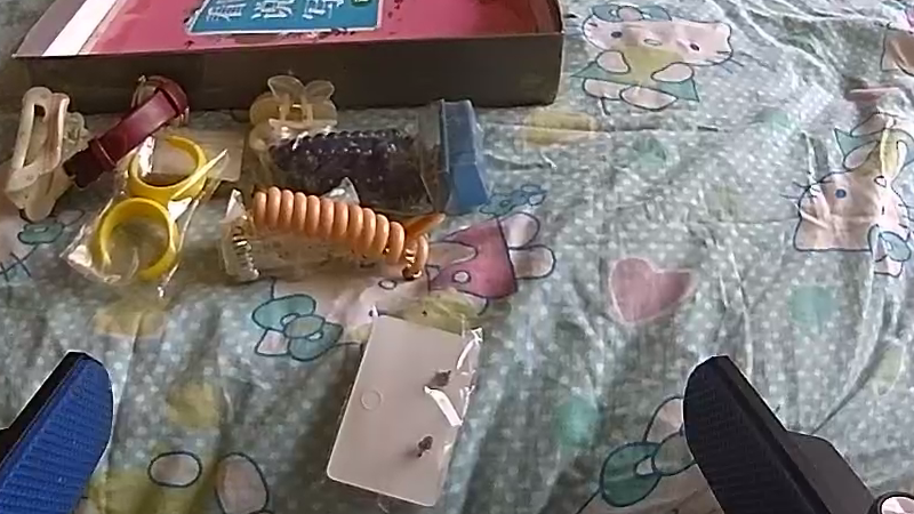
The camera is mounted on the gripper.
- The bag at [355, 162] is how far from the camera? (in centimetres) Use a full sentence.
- The depth of the bag at [355, 162] is 31.1 cm.
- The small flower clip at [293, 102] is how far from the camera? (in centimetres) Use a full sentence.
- The depth of the small flower clip at [293, 102] is 33.7 cm.
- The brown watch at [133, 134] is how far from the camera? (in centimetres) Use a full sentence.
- The depth of the brown watch at [133, 134] is 30.6 cm.
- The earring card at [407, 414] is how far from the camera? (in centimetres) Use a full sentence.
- The depth of the earring card at [407, 414] is 23.3 cm.
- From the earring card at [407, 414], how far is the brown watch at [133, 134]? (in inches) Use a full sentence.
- The Euclidean distance from the earring card at [407, 414] to the brown watch at [133, 134] measures 7.0 in.
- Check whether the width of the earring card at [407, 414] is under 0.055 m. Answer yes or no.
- yes
